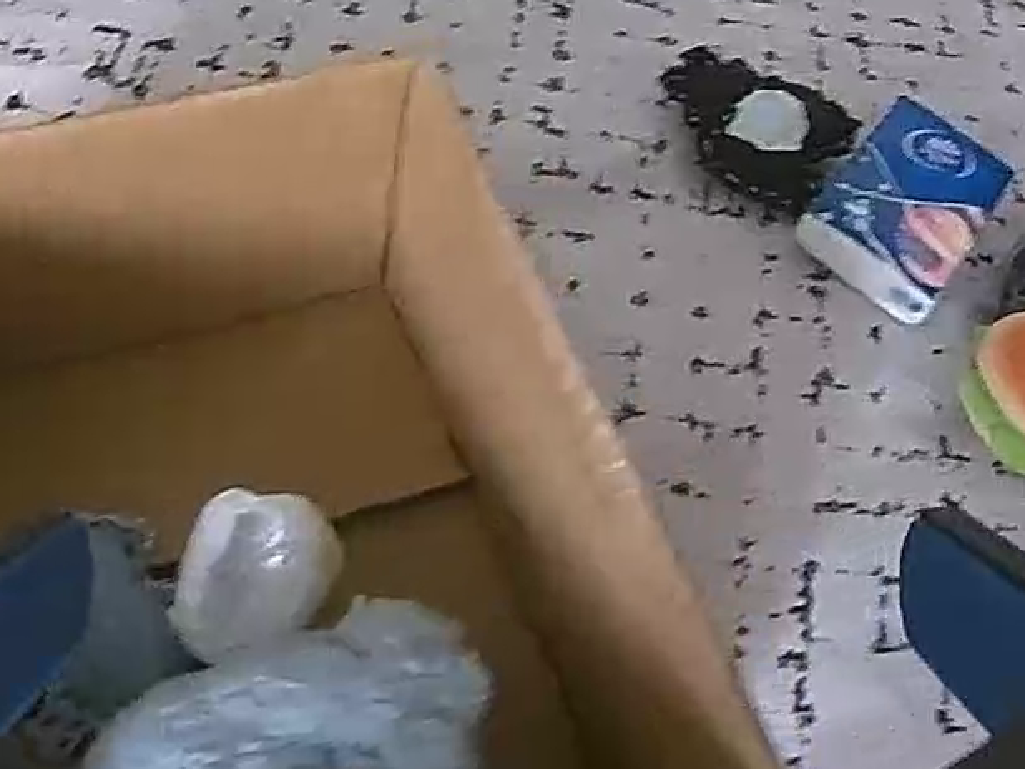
[request] I'm about to grab the blue packet @ [897, 213]. How wide is it, in inches? Digits only.
[reply] 2.0
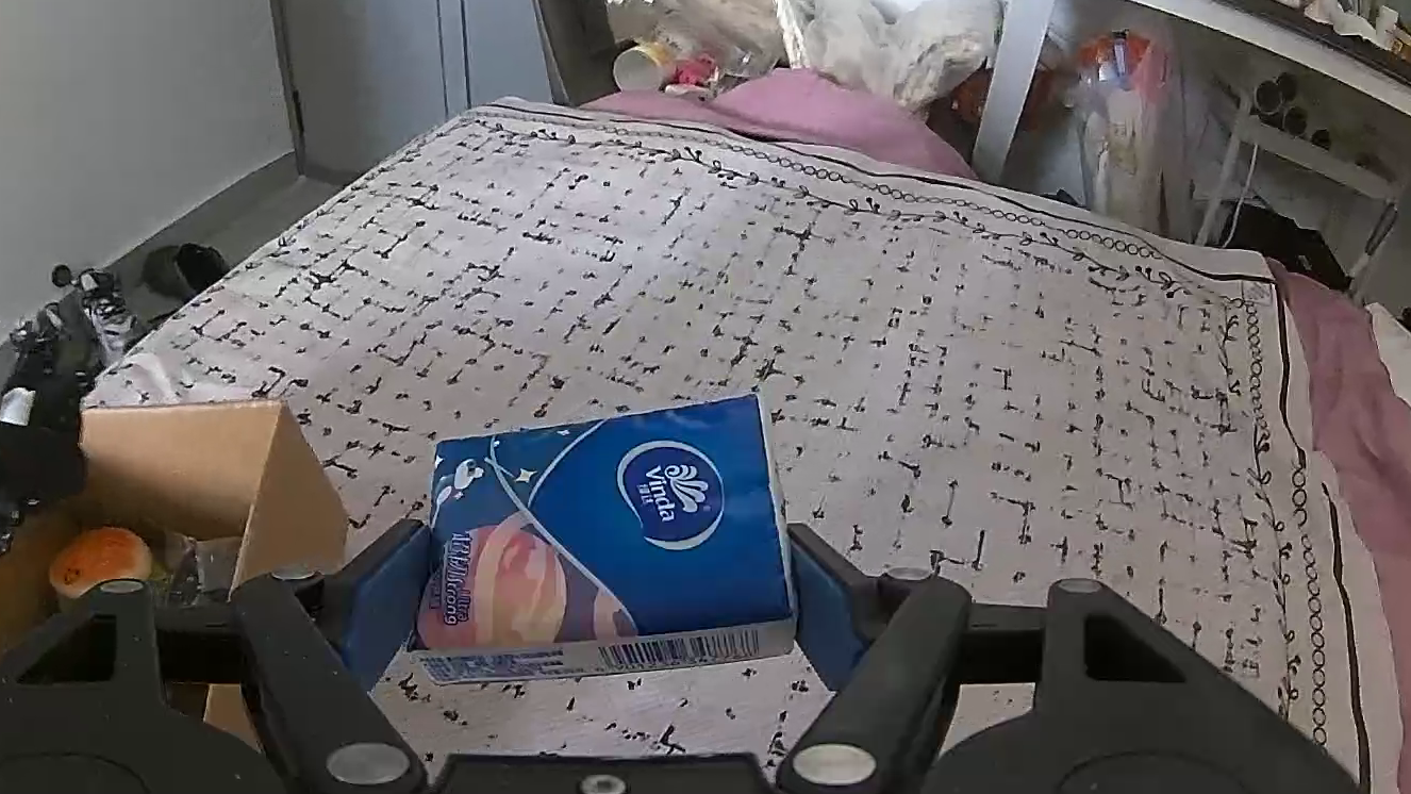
[request] I'm about to grab the blue tissue pack @ [624, 543]. How wide is it, in inches? Digits only.
[reply] 2.3
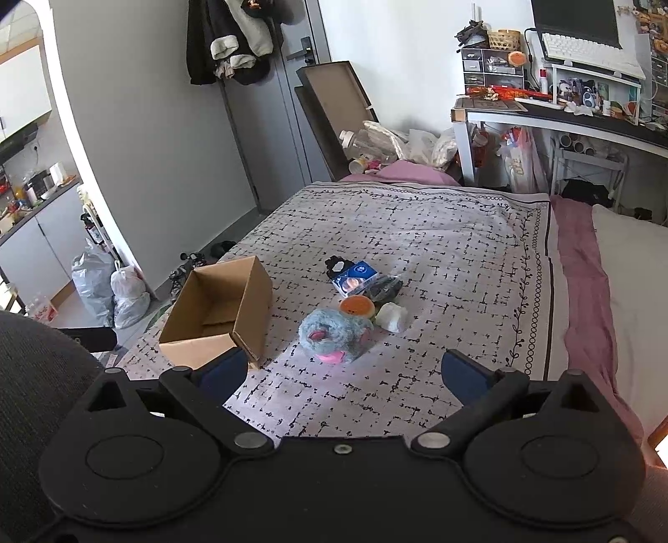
[request] I'm about to grab the plush @ [335, 336]. How wide is it, in inches? Digits only.
[reply] 3.9
